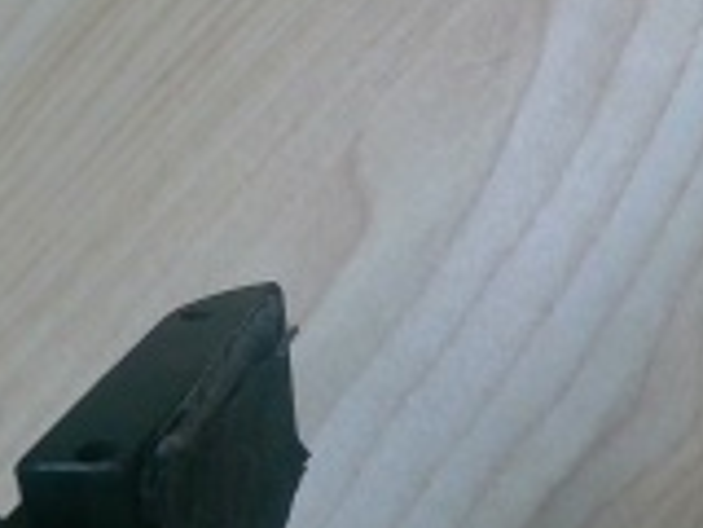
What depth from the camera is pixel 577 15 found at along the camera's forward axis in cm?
16.9

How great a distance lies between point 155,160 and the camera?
183mm

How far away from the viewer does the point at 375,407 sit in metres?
0.15

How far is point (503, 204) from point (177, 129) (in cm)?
6.3

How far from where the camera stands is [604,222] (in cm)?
14.9

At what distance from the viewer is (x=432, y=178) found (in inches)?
6.42

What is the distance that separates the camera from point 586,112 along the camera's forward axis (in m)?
0.16

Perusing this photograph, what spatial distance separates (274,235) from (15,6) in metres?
0.08

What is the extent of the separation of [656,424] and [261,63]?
0.10m

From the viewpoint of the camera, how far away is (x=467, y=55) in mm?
172

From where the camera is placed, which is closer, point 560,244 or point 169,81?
point 560,244

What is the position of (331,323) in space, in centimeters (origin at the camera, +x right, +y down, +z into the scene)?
(-0.3, 1.0, 15.6)

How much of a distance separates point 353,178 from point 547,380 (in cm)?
5.1

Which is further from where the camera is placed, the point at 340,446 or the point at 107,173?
the point at 107,173

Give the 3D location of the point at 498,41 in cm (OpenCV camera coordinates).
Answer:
(2.6, -3.9, 17.2)

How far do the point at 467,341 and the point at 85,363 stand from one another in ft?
0.21

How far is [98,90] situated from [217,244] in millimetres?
44

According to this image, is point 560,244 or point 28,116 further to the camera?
point 28,116

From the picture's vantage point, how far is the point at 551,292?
14.7cm

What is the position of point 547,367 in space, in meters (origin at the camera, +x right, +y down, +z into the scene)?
(0.029, 0.015, 0.141)

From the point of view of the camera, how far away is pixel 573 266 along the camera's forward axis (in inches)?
5.80
